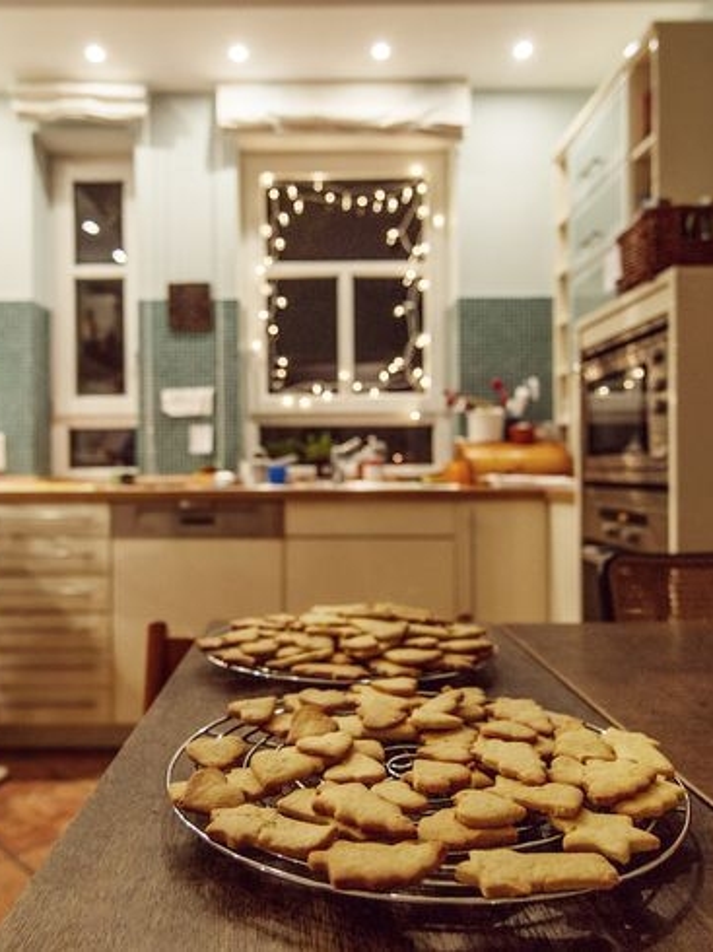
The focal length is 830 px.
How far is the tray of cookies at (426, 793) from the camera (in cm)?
46.8
